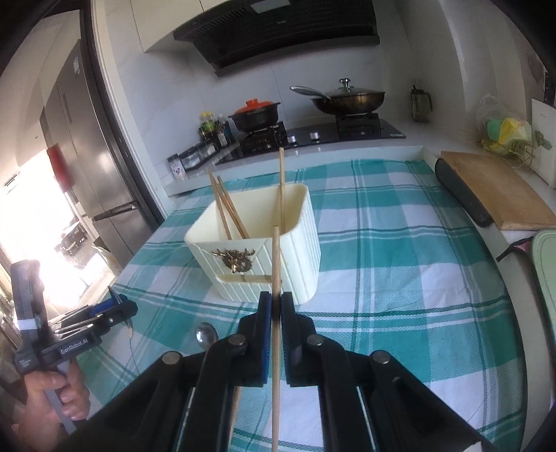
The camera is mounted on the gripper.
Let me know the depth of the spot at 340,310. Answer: 265 millimetres
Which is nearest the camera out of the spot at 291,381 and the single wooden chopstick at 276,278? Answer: The spot at 291,381
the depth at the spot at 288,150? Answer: 712 millimetres
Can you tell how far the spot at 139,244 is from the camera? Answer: 1138 millimetres
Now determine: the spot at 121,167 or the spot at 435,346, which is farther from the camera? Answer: The spot at 121,167
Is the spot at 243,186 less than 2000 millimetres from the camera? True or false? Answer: True
